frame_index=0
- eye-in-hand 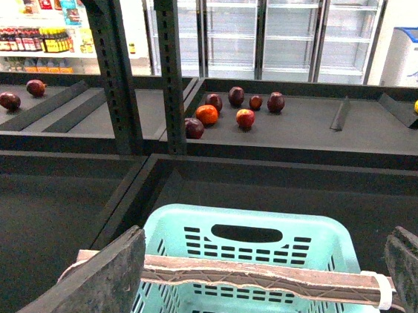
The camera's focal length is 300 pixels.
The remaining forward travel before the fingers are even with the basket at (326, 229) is 25 cm.
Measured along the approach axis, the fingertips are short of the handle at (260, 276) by 7 cm.
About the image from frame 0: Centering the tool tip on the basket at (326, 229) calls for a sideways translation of 12 cm to the right.
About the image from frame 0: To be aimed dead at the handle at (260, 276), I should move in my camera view down.
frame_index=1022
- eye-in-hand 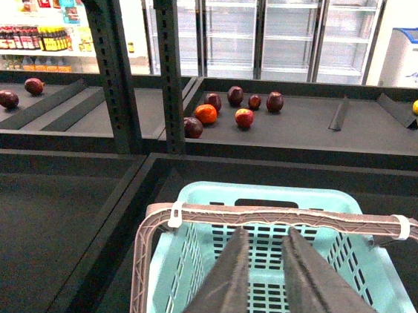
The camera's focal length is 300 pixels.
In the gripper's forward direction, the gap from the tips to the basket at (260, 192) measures 32 cm.
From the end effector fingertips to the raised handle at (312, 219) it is 17 cm.
